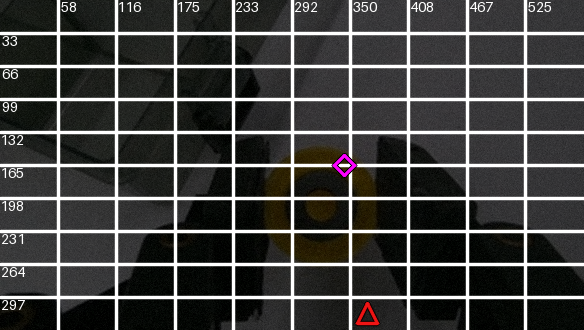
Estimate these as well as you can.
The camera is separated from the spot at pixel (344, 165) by 9 centimeters.
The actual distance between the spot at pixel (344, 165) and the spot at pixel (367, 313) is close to 5 centimeters.
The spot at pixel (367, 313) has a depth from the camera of 12 centimeters.
